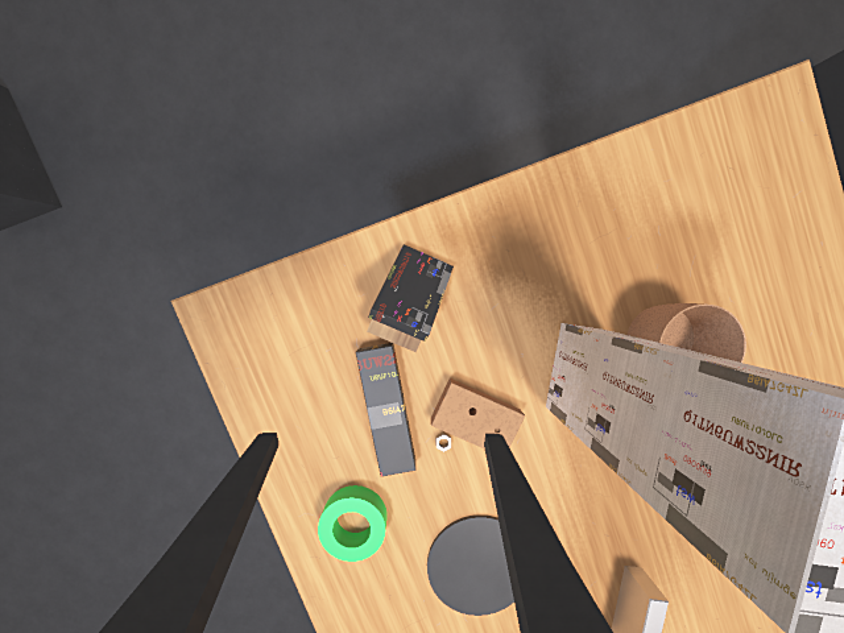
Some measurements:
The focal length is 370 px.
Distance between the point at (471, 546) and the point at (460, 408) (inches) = 5.2 inches
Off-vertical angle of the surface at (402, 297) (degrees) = 49 degrees
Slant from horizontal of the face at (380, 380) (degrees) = 0 degrees
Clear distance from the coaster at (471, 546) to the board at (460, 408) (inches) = 2.4 inches
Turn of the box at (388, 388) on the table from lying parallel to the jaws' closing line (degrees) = 79 degrees
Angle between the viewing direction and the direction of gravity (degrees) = 5 degrees
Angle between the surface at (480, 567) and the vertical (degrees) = 90 degrees
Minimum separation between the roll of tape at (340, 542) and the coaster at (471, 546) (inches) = 1.8 inches
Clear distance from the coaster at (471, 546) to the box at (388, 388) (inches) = 2.6 inches
